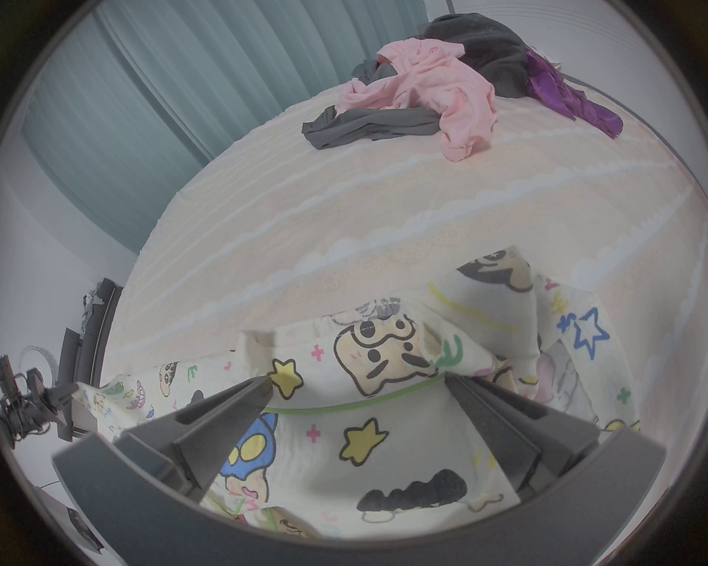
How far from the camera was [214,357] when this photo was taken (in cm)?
12.1

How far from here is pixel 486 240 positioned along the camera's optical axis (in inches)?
3.86

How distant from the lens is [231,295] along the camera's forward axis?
151 millimetres

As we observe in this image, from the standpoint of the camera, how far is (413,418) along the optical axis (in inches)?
2.59

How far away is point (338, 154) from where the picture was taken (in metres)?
0.211

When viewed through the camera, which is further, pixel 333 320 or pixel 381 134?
pixel 381 134

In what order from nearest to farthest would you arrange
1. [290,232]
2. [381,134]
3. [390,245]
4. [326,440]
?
[326,440] → [390,245] → [290,232] → [381,134]

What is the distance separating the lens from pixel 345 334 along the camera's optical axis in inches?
3.76

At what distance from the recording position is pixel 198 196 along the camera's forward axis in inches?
17.54

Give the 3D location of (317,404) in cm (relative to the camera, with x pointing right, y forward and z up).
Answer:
(-1.8, 8.3, -5.9)

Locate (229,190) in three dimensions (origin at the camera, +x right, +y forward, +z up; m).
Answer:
(-0.243, 0.312, 0.183)

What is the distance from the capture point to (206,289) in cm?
17.5

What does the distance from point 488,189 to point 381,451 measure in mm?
174

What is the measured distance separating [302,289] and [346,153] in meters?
0.184

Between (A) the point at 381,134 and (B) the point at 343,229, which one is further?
(A) the point at 381,134

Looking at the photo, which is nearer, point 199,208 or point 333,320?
point 333,320

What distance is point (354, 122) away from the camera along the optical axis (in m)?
0.194

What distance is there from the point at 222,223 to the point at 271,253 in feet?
0.533

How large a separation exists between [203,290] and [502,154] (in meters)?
0.331

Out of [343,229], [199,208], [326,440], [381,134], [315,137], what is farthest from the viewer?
[199,208]

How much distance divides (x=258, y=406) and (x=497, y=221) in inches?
6.73

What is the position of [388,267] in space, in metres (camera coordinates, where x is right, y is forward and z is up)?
(0.021, 0.111, 0.009)

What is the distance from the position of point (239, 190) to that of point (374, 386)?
0.360 metres
